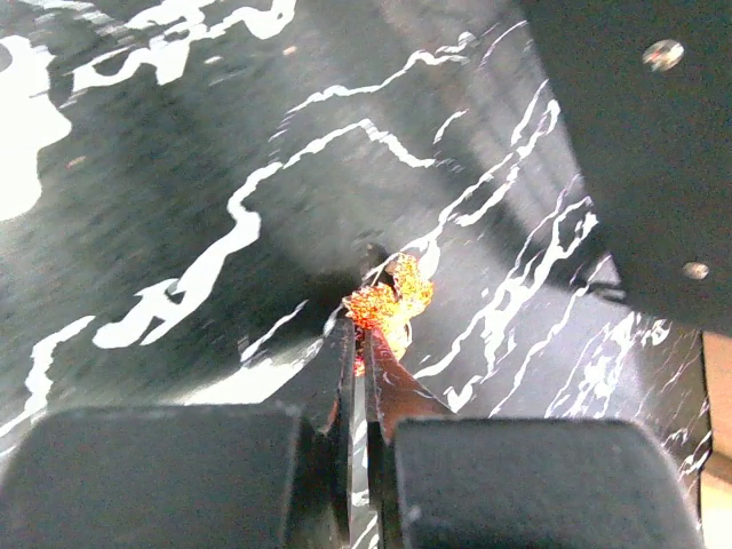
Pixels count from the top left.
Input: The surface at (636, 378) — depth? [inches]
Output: 11.7 in.
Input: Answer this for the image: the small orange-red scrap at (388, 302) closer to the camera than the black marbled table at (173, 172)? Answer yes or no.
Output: No.
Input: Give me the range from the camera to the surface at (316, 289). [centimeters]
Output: 14.9 cm.
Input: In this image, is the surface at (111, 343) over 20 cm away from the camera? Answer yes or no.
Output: No.
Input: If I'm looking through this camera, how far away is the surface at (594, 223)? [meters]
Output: 0.226 m.
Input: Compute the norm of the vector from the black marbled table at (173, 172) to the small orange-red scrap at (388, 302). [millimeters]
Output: 78 mm.
